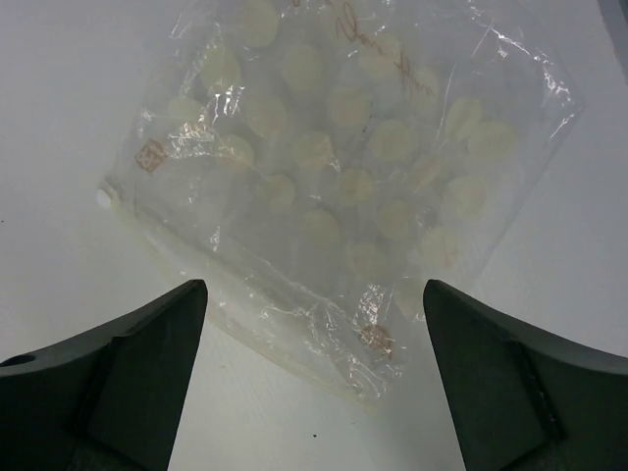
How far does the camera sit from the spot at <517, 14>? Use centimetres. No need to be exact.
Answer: 26 centimeters
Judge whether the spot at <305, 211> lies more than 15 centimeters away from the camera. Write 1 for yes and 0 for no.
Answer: 1
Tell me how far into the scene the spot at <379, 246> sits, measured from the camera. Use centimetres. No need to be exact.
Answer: 29 centimeters
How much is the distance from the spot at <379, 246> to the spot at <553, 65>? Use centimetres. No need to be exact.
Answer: 17 centimeters
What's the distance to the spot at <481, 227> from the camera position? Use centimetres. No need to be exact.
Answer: 28 centimeters
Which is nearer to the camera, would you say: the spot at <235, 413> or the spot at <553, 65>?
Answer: the spot at <553, 65>
